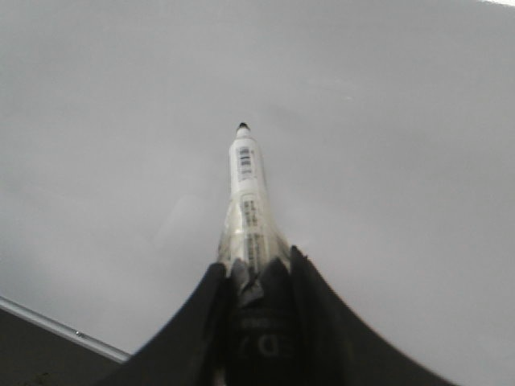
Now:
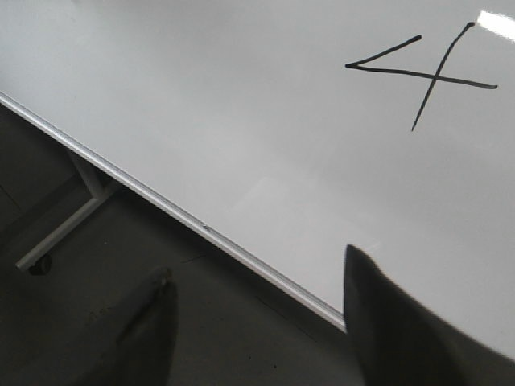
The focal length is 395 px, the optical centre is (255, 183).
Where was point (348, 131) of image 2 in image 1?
[198, 223]
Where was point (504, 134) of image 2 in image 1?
[357, 216]
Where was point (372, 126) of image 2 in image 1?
[222, 216]
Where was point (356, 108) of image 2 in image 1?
[199, 198]
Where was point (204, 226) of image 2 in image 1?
[77, 333]
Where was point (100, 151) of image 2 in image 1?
out of view
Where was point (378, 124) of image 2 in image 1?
[227, 213]
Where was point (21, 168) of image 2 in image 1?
out of view
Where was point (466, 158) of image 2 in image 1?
[325, 243]
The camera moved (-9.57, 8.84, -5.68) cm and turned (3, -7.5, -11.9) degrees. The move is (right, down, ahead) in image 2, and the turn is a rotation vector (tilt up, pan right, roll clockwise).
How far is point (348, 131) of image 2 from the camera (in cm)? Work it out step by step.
Match in image 1: (198, 223)
Lens distortion: small
Without the rotation = (198, 223) rotated by (-3, 7.5, 11.9) degrees = (240, 236)
Shift in x = 240 - 348 = -108 px
Pixels from centre = 240 - 255 = -15 px
Depth = (focal length * move right - pixels from centre * move ahead) / shift = (395 * (-9.57) - (-15) * (-5.68)) / (-108) = (-3780.15 - 85.2) / (-108) = -3865.35 / (-108) = 35.8 cm
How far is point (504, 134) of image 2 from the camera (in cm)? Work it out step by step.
Match in image 1: (357, 216)
Lens distortion: small
Without the rotation = (357, 216) rotated by (-3, 7.5, 11.9) degrees = (403, 266)
Shift in y = 266 - 134 = 132 px
Pixels from centre = 266 - 183 = 83 px
Depth = (focal length * move down - pixels from centre * move ahead) / shift = (395 * 8.84 - 83 * (-5.68)) / 132 = (3491.8 - (-471.44)) / 132 = 3963.24 / 132 = 30.0 cm
